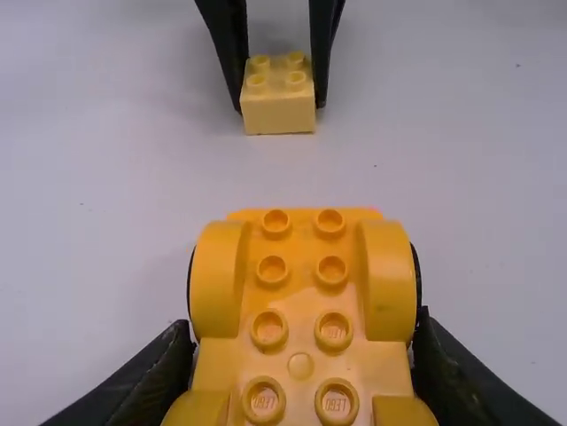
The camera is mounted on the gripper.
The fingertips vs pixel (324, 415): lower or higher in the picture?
Higher.
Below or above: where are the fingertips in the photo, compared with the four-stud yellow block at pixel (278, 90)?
Below.
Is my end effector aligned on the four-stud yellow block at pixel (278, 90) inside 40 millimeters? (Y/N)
N.
